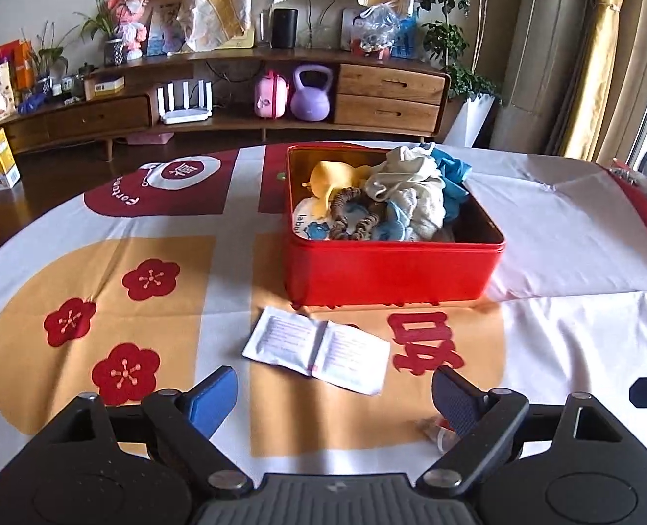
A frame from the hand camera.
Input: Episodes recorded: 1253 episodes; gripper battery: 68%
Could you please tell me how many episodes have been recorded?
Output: 1253 episodes
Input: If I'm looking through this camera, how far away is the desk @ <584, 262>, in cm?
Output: Its depth is about 38.3 cm.
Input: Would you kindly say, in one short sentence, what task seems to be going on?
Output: The gripper seems to be about to handle items on the table, though the exact task isn't clear.
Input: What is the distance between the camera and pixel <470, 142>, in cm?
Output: The depth is 175.5 cm.
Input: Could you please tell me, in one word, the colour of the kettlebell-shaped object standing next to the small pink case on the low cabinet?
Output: Purple
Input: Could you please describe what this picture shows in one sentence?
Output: A robot gripper faces a table with a patterned tablecloth, where a red container of hair ties and fabric items sits behind a white packet, with a wooden cabinet in the background.
